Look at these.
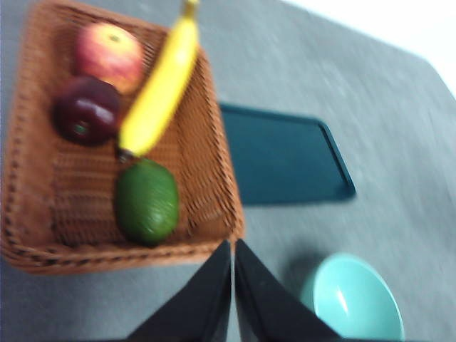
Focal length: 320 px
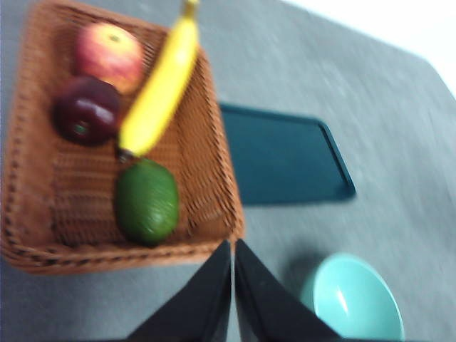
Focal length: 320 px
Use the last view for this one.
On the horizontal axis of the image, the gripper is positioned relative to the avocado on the right.
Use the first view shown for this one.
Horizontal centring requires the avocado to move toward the right.
